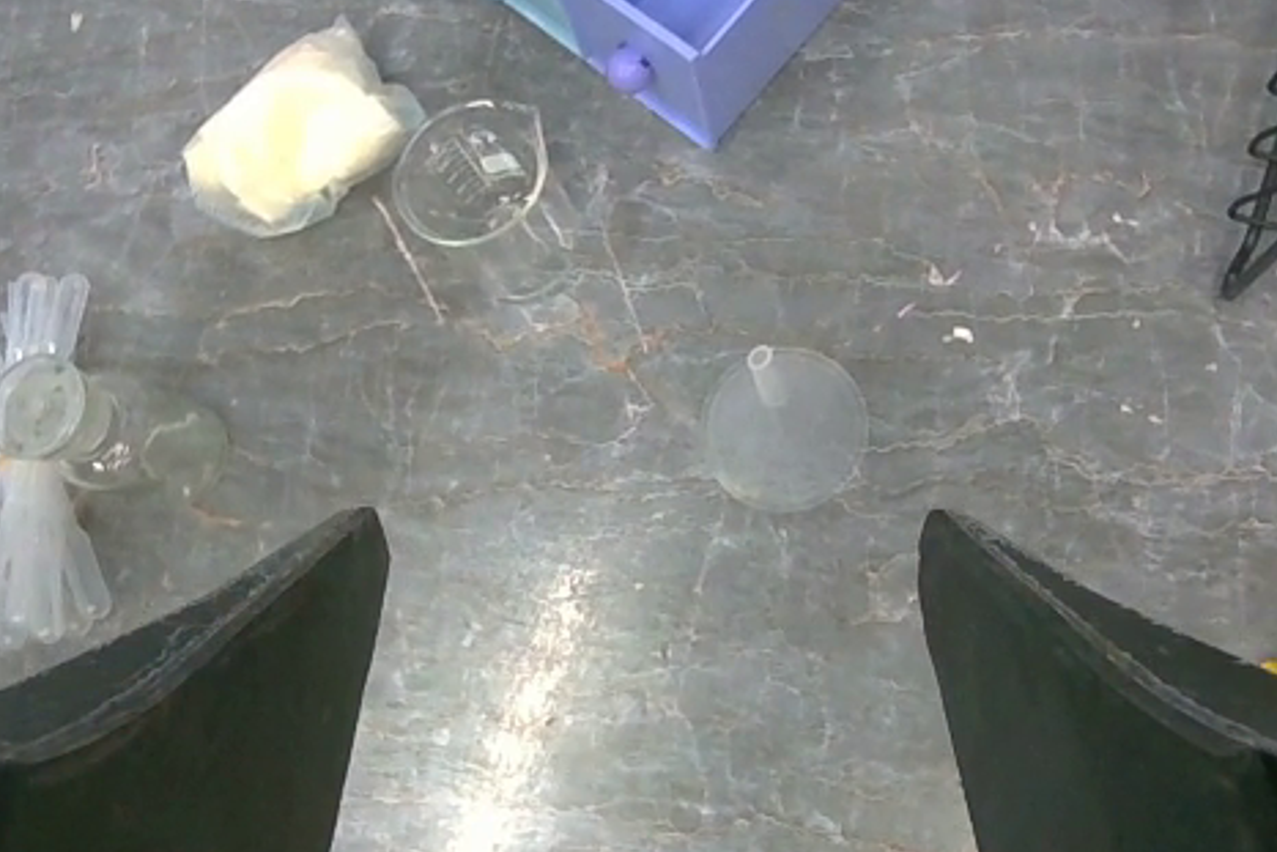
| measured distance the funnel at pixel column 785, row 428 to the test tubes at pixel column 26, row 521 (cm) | 30.1 |
